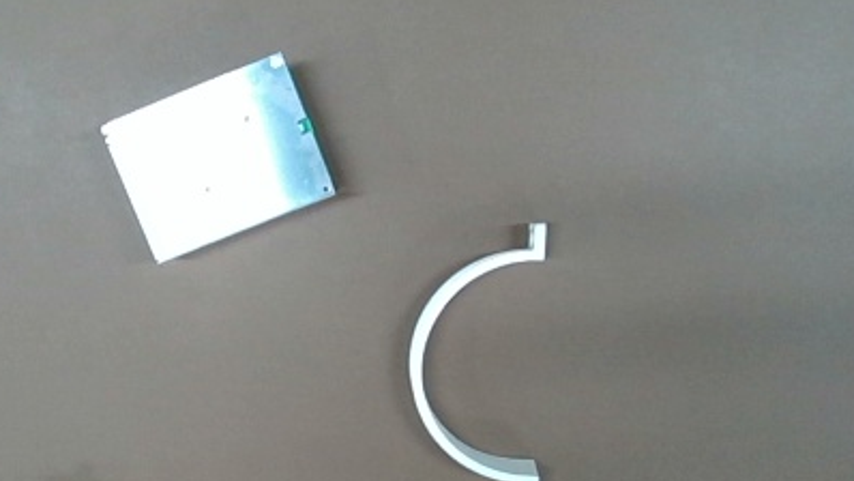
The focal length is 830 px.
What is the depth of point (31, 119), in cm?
59.2
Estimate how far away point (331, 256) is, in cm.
59.4
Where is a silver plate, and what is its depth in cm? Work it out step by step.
Location: (222, 157)
Edges: (129, 195), (311, 122)
Size in pixels = sqrt((311 - 129)**2 + (195 - 122)**2) = 196 px
Real size ~ 13.0 cm
Distance = focal length * real size / size in pixels = 830 * 13.0 / 196 = 55.1 cm
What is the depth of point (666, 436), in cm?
59.9
